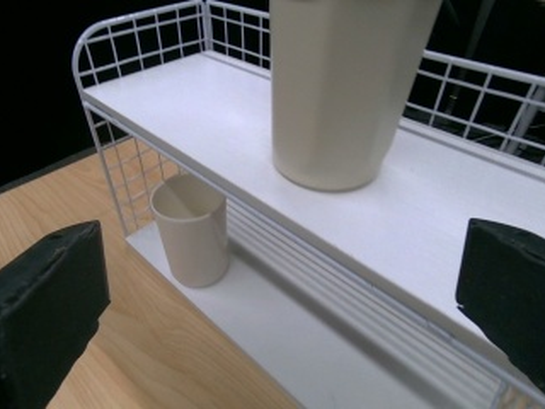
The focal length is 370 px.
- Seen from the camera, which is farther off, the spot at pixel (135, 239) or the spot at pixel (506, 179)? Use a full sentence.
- Of the spot at pixel (135, 239) and the spot at pixel (506, 179), the one with the larger depth is the spot at pixel (135, 239).
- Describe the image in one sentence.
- A gripper's two dark fingers frame a white two-level wire rack on a wood-look table, with a beige cup on the lower level and a larger beige container on the upper shelf.
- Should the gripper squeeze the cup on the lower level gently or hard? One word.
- Gently
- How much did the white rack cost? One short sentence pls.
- Can't tell the rack's price from a photo.
